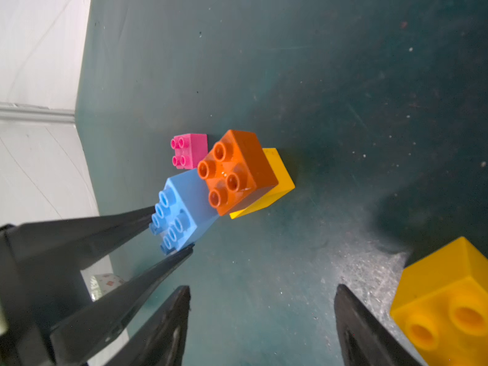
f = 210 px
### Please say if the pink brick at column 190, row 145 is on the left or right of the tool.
left

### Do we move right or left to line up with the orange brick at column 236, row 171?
left

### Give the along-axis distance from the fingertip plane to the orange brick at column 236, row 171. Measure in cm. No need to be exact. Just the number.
3

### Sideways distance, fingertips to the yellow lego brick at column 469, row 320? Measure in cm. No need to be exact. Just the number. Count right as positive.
7

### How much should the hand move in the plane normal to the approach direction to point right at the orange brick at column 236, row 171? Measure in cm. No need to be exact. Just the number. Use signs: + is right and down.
-1, -5

